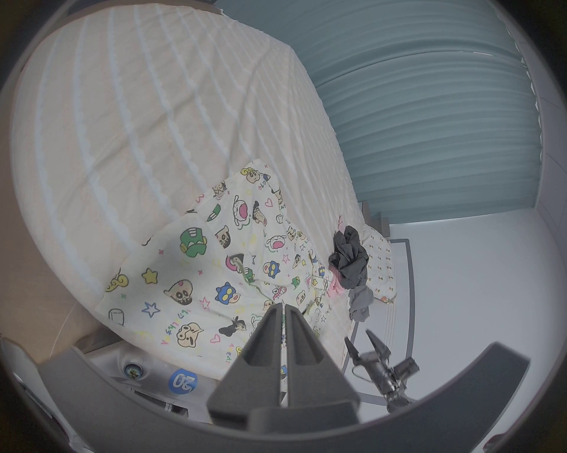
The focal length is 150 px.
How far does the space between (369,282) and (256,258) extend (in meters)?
1.04

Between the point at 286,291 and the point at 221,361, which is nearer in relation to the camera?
the point at 221,361

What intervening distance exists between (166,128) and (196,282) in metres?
0.27

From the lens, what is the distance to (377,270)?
1092 mm

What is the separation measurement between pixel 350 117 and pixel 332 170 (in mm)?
772

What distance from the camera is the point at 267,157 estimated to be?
39.8cm

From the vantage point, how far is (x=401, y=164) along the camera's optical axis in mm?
1178

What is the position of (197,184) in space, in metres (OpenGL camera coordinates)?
(-0.150, 0.076, -0.245)

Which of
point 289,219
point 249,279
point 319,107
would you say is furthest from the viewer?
point 319,107

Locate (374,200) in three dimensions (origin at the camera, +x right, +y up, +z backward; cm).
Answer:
(110.2, 30.9, -164.4)

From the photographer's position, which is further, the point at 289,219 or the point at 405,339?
the point at 405,339

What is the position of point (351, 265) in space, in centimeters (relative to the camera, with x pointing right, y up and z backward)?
(30.2, -16.8, -62.2)

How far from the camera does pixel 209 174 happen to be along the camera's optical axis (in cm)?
26.3

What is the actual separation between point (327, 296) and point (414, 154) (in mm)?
1477

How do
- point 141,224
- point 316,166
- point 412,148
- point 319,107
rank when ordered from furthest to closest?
point 412,148
point 319,107
point 316,166
point 141,224

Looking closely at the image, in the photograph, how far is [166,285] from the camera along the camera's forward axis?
185mm

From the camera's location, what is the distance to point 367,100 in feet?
3.15

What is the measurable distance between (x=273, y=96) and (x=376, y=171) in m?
1.33

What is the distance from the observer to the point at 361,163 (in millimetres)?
1363

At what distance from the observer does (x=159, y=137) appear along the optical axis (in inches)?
7.38

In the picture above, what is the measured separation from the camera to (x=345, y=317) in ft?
2.76

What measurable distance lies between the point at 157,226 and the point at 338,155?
1169 mm

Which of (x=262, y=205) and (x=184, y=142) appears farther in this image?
(x=262, y=205)
